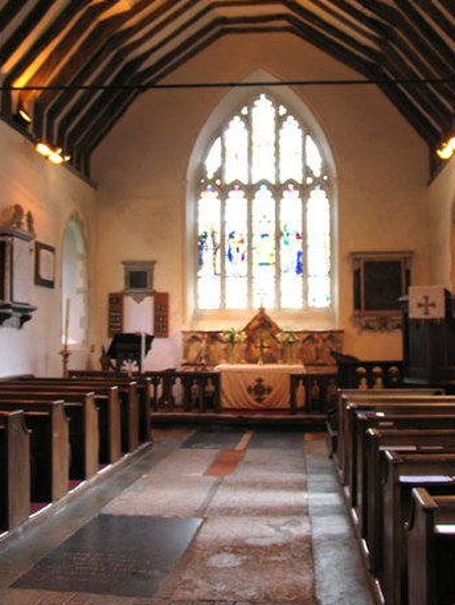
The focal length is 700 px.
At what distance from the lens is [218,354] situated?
12.7 meters

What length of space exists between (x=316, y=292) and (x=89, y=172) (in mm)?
4842

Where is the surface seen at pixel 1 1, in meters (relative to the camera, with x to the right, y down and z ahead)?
(-2.63, -3.51, 8.11)

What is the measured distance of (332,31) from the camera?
38.1 ft

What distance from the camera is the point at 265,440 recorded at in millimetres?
8810

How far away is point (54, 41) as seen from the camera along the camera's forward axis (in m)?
9.49

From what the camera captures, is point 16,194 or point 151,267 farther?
point 151,267

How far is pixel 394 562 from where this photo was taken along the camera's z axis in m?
2.95

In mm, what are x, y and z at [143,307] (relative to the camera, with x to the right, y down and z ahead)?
(-1561, 79, 13169)

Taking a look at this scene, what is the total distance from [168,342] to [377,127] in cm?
559

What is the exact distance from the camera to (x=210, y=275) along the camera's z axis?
13.6m

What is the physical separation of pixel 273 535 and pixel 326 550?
450mm

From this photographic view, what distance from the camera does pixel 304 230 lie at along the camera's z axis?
44.3ft

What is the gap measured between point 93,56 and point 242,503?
7460 mm

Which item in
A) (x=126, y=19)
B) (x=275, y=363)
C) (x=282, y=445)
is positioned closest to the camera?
(x=282, y=445)

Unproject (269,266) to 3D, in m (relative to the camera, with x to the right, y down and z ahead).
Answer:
(0.81, -0.71, 13.48)

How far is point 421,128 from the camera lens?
12.2 m

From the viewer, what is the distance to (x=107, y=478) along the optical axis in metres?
6.39

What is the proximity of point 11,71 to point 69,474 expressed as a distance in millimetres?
5560

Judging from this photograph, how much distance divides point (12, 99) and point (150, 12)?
8.71ft

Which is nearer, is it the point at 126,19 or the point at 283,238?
the point at 126,19

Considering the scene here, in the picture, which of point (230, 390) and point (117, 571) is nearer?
point (117, 571)

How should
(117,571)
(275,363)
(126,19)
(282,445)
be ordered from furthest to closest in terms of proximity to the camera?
(275,363)
(126,19)
(282,445)
(117,571)
